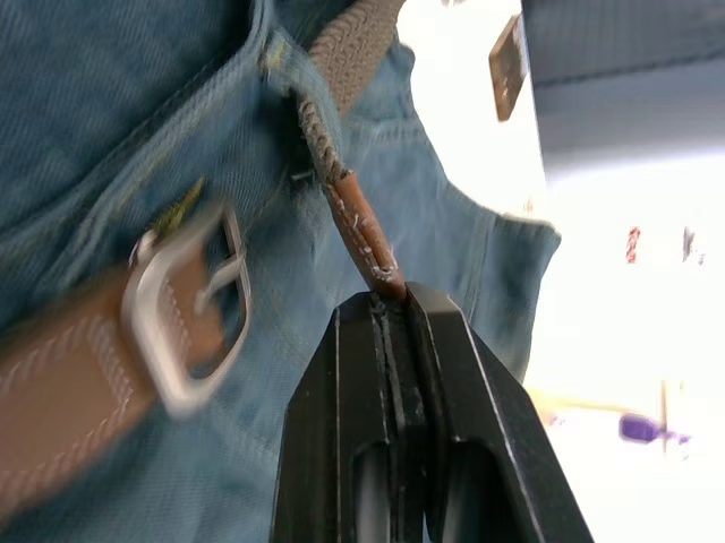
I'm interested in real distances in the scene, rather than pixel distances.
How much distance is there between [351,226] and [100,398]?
6.0 centimetres

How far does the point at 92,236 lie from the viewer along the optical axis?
96 mm

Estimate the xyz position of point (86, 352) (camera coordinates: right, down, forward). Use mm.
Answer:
(-54, 17, 86)

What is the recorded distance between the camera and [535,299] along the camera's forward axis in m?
0.33

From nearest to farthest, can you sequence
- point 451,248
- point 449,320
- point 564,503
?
point 564,503, point 449,320, point 451,248

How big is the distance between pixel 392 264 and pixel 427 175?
21.4 cm

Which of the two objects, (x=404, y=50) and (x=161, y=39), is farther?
(x=404, y=50)

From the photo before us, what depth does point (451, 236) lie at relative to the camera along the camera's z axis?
1.051 ft

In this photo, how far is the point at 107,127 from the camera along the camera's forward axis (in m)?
0.10

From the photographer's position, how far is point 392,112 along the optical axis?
23.5cm

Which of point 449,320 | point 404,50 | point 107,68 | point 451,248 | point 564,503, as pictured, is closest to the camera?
point 564,503

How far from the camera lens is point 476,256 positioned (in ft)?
1.10

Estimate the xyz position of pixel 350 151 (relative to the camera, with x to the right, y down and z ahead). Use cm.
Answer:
(-0.5, -5.1, 19.5)

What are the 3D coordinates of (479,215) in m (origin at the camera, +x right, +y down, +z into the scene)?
(0.089, -0.039, 0.335)

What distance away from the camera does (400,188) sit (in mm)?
263

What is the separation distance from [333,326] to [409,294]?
0.054 feet

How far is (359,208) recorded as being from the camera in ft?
0.29

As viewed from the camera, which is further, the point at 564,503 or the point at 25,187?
the point at 25,187

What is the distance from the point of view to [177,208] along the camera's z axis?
0.360 ft

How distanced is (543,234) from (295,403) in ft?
0.99

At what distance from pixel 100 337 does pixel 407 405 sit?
65 mm

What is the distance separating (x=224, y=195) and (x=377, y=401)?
0.269 ft

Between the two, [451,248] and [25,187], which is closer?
[25,187]
